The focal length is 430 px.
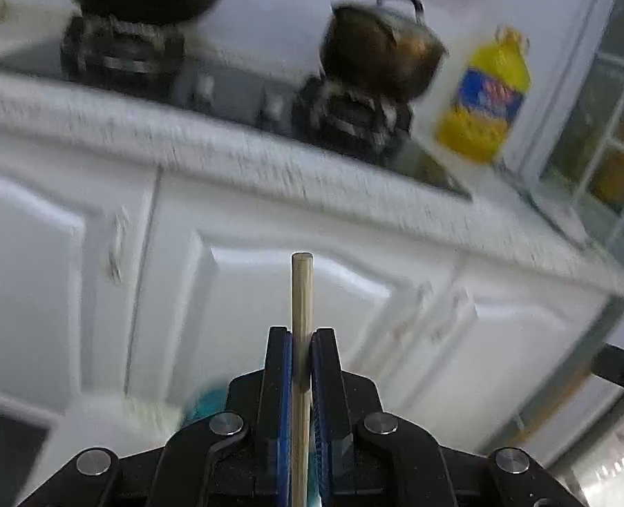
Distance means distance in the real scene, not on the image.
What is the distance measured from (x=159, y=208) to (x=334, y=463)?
0.481 m

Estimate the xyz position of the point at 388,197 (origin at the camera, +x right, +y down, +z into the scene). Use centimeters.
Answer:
(9.3, -6.8, 51.2)

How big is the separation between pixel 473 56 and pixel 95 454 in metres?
1.079

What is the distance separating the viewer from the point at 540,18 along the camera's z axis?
3.066ft

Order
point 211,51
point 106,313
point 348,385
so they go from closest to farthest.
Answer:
1. point 348,385
2. point 106,313
3. point 211,51

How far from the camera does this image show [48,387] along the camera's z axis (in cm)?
66.6

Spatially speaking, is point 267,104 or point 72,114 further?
point 267,104

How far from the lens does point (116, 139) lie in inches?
16.63

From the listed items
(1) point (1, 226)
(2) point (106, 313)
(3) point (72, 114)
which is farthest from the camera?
(2) point (106, 313)

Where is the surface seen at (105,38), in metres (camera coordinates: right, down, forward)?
(-0.323, -0.337, 0.551)

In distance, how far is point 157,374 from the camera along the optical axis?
668 mm

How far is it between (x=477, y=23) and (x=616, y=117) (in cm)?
43.8

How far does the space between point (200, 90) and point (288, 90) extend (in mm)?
327

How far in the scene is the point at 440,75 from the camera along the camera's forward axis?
1.014 m

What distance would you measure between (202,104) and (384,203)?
0.894 ft

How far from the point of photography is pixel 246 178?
0.473 meters

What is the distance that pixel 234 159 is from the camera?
1.502 feet

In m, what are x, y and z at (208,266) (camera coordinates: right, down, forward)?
(-0.139, 0.017, 0.561)

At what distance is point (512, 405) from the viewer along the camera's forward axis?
910 mm

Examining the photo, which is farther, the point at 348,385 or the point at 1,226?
the point at 1,226

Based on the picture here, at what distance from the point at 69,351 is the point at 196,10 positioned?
0.616m

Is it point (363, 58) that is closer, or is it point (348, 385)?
point (348, 385)

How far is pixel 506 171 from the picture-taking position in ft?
3.543
